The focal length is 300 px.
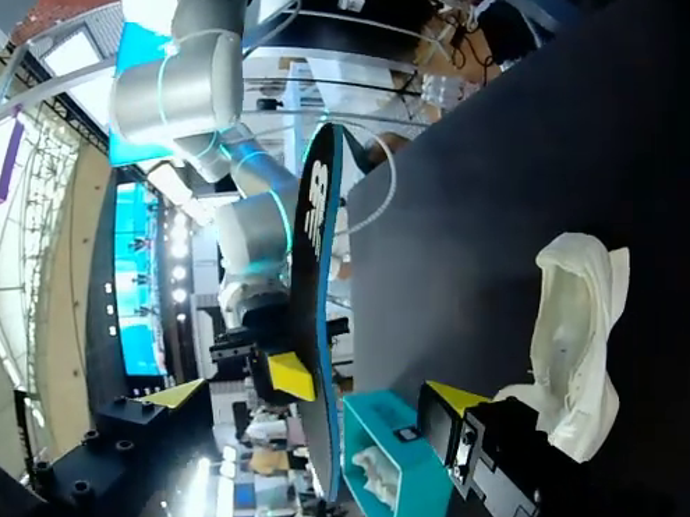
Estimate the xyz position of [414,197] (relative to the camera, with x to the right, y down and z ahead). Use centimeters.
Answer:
(15.9, -13.9, 64.9)

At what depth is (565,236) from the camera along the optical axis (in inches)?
8.94

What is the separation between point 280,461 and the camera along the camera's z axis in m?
4.41

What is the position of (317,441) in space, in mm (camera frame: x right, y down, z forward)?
(-16, 121, 169)

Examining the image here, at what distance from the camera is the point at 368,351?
37.21 inches

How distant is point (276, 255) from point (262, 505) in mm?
5796

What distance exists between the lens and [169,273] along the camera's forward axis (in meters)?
5.48

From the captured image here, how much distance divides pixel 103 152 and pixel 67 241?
1.99 metres

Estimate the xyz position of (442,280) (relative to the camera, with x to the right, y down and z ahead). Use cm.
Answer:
(19.5, 4.3, 56.6)

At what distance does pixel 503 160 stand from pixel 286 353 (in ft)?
1.33

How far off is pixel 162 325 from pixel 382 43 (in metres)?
6.33

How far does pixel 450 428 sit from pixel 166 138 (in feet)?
1.40

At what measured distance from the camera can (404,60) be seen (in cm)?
170.7

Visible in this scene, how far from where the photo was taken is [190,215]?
18.488ft

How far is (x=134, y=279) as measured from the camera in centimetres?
508.5

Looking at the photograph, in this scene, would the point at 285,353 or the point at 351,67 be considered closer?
the point at 285,353

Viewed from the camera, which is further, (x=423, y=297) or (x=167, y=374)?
(x=167, y=374)

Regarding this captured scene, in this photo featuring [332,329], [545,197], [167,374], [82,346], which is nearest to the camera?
[332,329]

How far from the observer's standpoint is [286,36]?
140.4cm

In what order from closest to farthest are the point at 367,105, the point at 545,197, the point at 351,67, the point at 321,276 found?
1. the point at 321,276
2. the point at 545,197
3. the point at 351,67
4. the point at 367,105

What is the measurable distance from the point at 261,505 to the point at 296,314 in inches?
232.12

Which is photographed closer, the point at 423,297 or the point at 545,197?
the point at 545,197

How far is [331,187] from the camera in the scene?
14.2 cm
